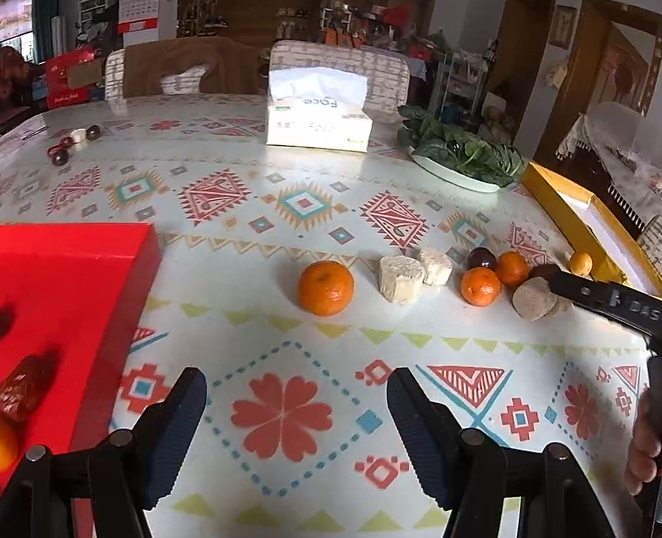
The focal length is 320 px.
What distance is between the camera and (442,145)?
16.23 inches

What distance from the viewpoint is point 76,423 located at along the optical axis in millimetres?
96

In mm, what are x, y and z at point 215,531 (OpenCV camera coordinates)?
(-51, 124, 106)

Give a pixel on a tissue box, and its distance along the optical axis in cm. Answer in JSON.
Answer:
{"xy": [319, 119], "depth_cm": 38.6}

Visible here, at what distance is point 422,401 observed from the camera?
0.09 m

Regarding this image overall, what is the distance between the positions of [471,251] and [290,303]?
0.578 feet

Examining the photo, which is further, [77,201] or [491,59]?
[491,59]

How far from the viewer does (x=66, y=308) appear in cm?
16.9

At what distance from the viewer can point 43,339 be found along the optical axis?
14.7cm

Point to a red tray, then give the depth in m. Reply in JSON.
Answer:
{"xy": [54, 269], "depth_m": 0.189}

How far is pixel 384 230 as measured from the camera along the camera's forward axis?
30.2 centimetres

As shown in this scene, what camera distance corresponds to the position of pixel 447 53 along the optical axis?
3063mm

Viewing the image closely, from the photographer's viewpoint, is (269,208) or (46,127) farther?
(46,127)

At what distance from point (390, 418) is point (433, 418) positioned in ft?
0.32

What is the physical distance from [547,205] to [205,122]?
1.923 ft

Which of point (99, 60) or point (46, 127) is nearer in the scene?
point (46, 127)

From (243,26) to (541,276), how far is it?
12.892 ft

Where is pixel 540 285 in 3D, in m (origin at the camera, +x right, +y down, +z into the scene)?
(0.187, 0.011, 0.239)

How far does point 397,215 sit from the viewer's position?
32.6 centimetres
